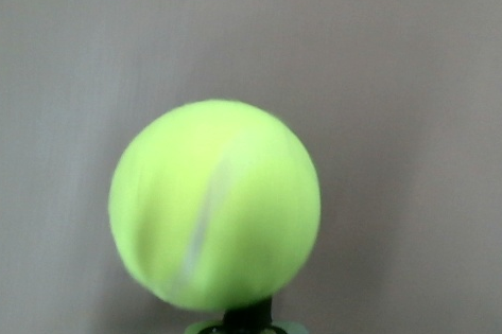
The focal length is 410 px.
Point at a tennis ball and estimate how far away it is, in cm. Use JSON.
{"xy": [215, 200], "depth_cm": 11.9}
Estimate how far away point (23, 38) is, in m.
0.145
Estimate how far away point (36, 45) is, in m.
0.146
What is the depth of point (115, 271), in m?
0.147
